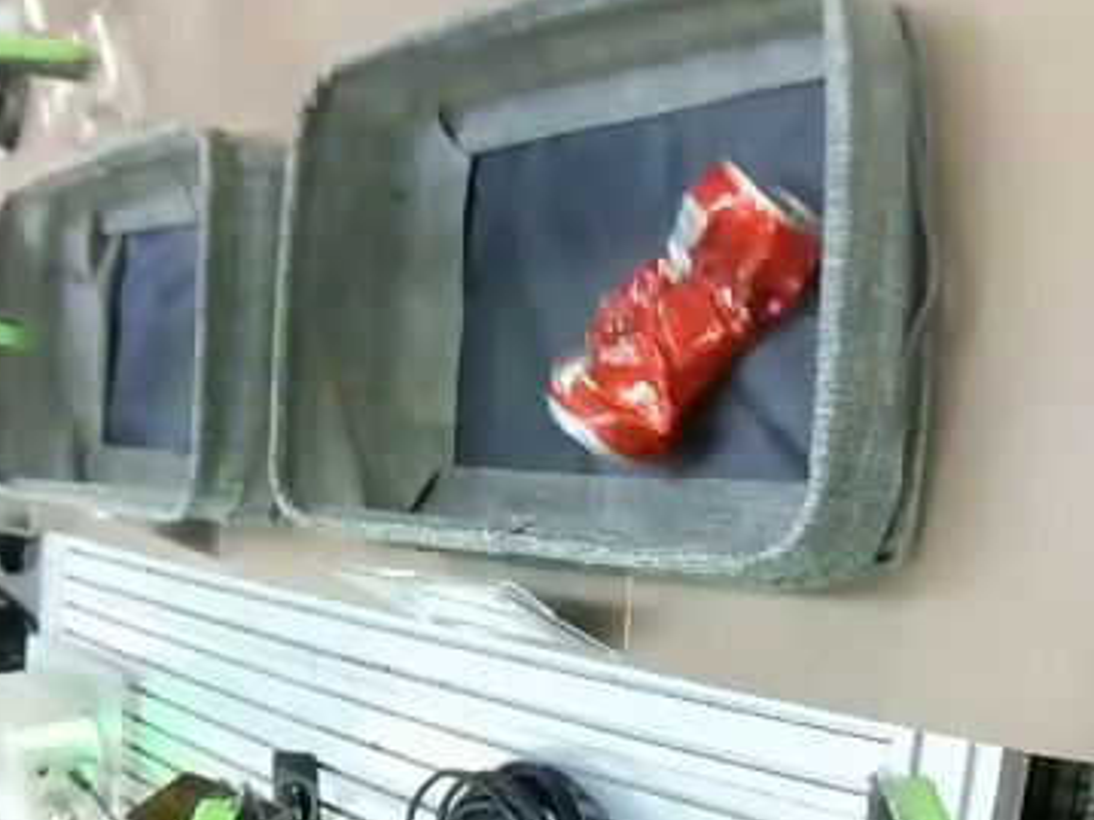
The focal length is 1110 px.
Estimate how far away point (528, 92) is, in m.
0.515
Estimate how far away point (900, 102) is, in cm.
35.9
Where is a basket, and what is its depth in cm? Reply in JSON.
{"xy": [879, 230], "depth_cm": 34.8}
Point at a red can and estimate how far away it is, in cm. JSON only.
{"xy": [687, 318], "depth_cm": 41.6}
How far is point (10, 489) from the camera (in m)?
0.718
